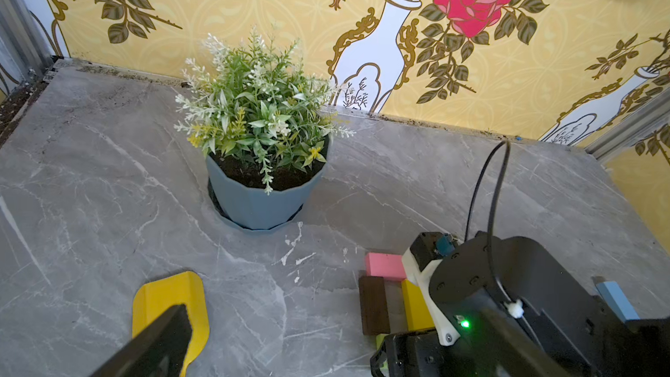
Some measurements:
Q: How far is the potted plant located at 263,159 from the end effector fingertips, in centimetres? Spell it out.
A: Seventeen centimetres
